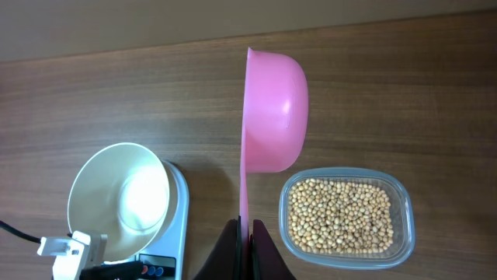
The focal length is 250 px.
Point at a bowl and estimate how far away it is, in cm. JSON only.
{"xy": [377, 260], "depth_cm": 30.1}
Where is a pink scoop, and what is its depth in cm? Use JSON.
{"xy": [276, 96], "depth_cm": 9.9}
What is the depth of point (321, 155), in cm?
41.5
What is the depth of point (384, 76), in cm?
43.2
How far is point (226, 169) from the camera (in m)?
0.444
